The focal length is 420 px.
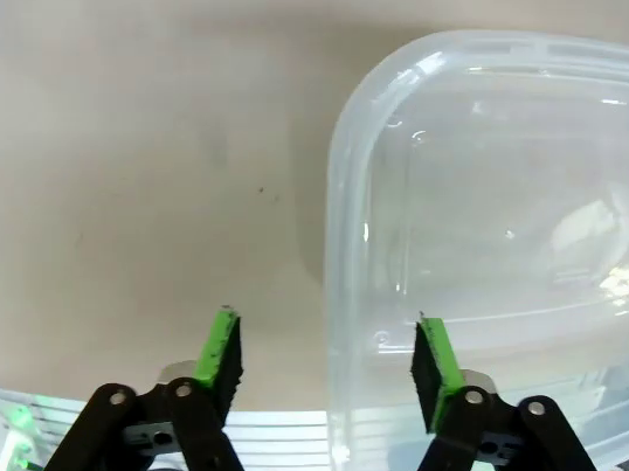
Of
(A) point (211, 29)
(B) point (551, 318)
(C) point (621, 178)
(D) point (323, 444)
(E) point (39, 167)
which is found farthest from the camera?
(D) point (323, 444)

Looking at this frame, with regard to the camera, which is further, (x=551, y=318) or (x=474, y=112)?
(x=551, y=318)

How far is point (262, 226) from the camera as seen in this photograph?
210 millimetres

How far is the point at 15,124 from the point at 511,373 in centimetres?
33.4

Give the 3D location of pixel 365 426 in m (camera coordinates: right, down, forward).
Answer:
(0.036, 0.134, 0.278)

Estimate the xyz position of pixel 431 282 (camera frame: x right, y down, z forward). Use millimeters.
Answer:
(65, 26, 228)

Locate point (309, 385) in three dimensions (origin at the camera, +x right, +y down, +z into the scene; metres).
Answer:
(-0.003, 0.096, 0.260)

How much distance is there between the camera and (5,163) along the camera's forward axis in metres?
0.184

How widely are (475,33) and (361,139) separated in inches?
2.98

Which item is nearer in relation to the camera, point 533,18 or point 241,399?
point 533,18

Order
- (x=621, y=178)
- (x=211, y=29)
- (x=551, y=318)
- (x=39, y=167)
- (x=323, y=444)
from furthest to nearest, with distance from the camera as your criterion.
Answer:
(x=323, y=444) → (x=551, y=318) → (x=621, y=178) → (x=39, y=167) → (x=211, y=29)

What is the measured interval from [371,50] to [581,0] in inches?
4.78

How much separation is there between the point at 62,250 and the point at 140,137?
84 millimetres

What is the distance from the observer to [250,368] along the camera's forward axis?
0.251 meters

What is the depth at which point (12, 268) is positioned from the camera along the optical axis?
21.2cm

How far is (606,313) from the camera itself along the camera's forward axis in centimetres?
25.2

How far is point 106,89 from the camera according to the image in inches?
6.88

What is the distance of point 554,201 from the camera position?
0.213 metres

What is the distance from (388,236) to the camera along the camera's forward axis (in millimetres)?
213

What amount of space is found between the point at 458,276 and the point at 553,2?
15.7cm

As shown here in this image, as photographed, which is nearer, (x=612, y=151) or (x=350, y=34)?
(x=350, y=34)

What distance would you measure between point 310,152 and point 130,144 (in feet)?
0.285

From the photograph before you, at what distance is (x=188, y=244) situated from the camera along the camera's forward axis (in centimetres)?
21.2
